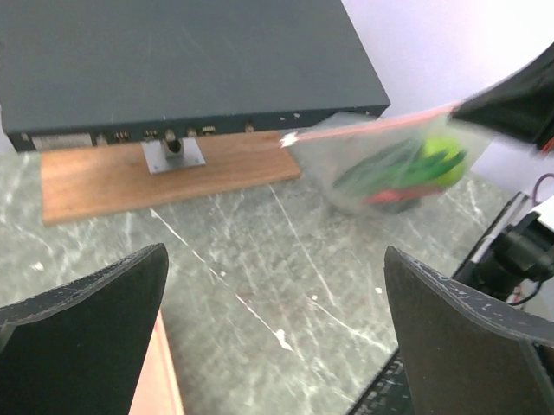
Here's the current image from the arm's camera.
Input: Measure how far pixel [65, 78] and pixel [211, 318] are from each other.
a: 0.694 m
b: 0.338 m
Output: b
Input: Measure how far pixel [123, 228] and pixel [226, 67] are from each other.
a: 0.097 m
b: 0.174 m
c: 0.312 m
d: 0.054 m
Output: c
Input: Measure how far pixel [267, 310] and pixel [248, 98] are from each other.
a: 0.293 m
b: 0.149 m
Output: a
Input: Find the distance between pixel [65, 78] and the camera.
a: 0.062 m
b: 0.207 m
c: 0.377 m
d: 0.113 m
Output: c
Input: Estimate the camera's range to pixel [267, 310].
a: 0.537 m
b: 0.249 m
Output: a
